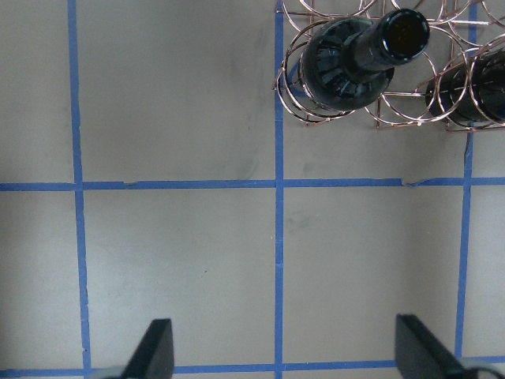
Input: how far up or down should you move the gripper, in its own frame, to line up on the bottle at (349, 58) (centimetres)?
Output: up by 13.7
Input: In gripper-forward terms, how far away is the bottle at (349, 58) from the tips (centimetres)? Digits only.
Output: 9.3
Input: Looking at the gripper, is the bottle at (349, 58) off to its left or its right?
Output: right
